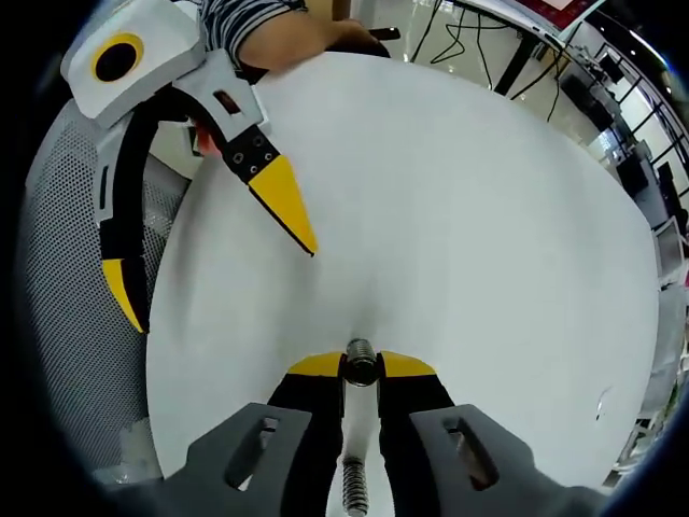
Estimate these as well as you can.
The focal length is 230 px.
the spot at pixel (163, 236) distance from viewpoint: 16.4 cm
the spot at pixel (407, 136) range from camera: 19.3 cm
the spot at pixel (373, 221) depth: 16.7 cm
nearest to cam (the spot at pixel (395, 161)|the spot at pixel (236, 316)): the spot at pixel (236, 316)
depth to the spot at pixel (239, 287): 15.0 cm
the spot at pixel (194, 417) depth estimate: 11.6 cm
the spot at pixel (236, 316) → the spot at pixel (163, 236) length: 12.0 cm
